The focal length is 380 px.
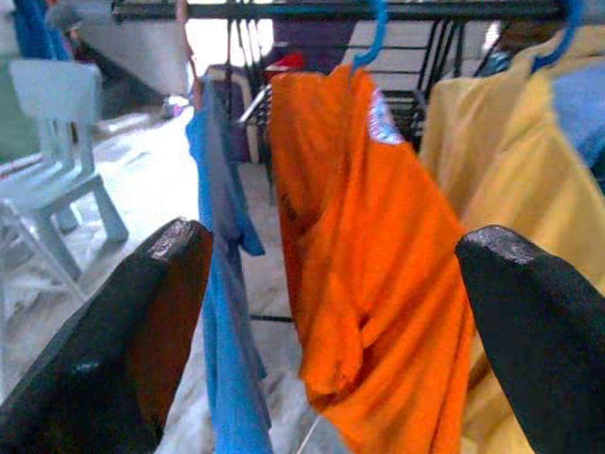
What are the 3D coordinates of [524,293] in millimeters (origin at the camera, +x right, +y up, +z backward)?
(43, -14, -75)

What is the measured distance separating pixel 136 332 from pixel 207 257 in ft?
0.135

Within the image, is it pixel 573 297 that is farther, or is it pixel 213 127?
pixel 213 127

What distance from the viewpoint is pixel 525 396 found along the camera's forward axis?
0.076 meters

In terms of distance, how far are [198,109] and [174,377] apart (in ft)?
1.133

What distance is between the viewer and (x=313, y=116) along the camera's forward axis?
394 millimetres

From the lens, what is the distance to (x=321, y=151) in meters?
0.395

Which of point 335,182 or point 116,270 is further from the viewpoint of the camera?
point 335,182

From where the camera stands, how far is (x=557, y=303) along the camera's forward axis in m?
0.066

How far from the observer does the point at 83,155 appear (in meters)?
1.145

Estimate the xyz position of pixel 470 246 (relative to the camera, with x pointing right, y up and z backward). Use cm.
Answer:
(4.2, -0.6, -9.7)

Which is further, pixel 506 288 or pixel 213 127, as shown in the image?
pixel 213 127

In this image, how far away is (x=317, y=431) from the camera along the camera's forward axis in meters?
0.845

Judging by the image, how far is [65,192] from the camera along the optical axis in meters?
1.065

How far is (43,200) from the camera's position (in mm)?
1021

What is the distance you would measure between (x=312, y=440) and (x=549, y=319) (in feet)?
2.925

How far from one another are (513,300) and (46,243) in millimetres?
1204
